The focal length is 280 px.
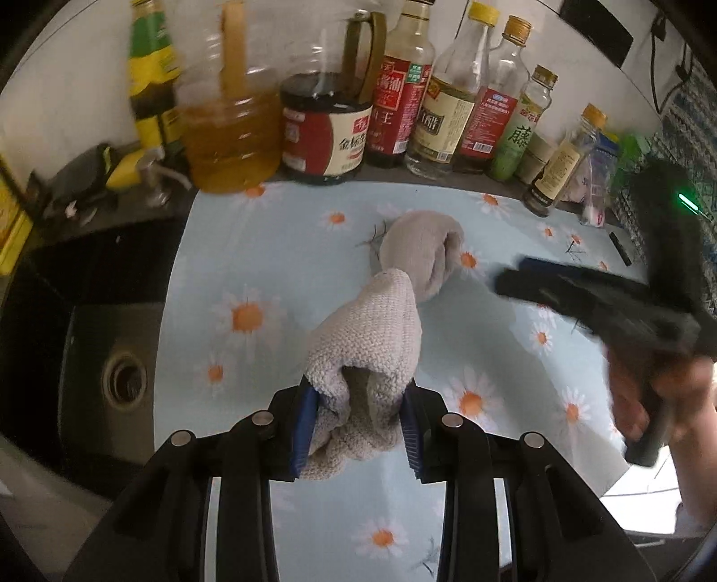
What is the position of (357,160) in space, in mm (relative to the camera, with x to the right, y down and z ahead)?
(-2, -161, 292)

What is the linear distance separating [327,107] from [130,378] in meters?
0.49

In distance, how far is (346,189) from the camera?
30.1cm

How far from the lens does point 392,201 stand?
0.30m

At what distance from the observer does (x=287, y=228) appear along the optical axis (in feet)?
0.86

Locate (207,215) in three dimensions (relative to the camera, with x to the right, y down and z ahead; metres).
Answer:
(-0.163, -0.090, 0.255)

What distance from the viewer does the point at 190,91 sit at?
0.17 meters

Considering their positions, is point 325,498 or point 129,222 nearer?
point 325,498

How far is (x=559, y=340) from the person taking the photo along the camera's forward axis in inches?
9.71

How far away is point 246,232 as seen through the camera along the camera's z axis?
0.828 feet

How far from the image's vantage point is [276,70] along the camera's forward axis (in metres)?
0.20

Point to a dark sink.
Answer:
(120, 376)

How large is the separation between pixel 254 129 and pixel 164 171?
4.18 inches

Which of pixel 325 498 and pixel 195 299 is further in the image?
pixel 195 299

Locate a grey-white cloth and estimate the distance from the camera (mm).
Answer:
[385,323], 101 mm

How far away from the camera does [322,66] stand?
0.667 feet

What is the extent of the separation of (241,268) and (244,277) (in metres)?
0.01

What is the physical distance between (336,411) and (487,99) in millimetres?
364

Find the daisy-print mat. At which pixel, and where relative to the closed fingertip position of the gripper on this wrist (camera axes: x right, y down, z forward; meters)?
[278, 250], offset (-0.076, -0.080, 0.117)

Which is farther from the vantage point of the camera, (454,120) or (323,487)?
(454,120)
